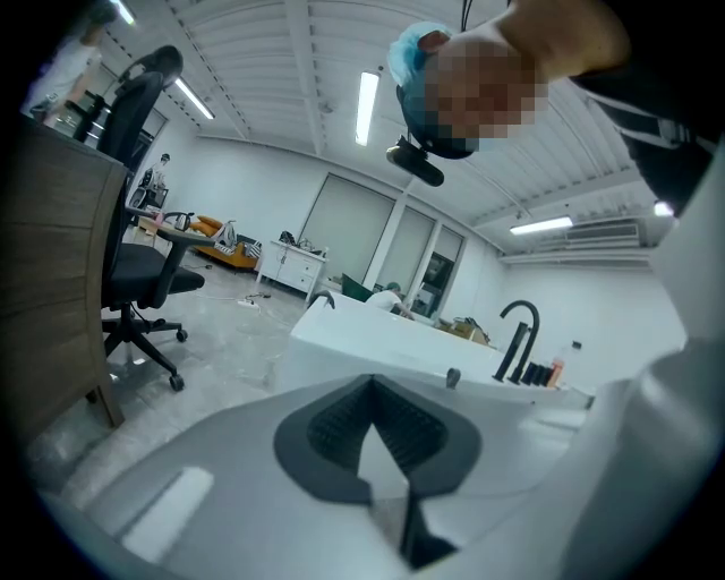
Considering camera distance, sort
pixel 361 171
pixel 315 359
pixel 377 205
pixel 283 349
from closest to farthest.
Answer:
pixel 315 359
pixel 283 349
pixel 361 171
pixel 377 205

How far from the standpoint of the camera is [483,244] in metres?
3.551

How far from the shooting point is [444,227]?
11.539ft

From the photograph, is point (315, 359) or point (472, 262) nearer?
point (315, 359)

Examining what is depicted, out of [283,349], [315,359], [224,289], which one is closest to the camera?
[315,359]

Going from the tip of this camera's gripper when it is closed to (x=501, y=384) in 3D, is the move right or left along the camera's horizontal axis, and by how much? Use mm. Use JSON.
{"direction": "right", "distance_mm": 366}

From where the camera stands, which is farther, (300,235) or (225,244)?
(300,235)

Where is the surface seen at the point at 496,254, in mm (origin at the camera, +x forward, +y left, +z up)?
(3634, -3315, 903)

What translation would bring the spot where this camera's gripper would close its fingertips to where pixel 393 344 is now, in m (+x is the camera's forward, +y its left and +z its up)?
(0.840, -0.156, -0.265)

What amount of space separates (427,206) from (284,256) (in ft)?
10.006

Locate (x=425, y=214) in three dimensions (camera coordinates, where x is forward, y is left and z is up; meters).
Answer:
(3.411, -1.303, 1.640)

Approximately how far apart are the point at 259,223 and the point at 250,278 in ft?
3.802

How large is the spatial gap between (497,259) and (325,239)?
416.5cm

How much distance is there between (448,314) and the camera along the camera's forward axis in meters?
3.563

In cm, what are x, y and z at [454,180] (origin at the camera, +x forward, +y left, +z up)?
(240.1, -151.4, 185.6)

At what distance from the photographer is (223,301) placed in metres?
1.359

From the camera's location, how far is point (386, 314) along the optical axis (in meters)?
1.011

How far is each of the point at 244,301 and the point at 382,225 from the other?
282.4cm

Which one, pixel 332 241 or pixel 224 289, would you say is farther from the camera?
pixel 332 241

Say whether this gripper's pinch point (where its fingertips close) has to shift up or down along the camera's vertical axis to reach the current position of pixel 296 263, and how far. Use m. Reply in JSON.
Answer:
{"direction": "up", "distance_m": 0.482}

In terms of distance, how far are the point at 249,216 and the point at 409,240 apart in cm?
332.2

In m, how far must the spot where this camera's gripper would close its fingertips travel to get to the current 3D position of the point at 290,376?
0.243

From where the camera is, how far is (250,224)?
289.8cm

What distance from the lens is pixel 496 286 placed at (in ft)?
12.129

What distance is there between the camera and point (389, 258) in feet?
11.293

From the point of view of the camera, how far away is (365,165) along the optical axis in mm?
2863

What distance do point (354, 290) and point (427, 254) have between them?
186.8cm
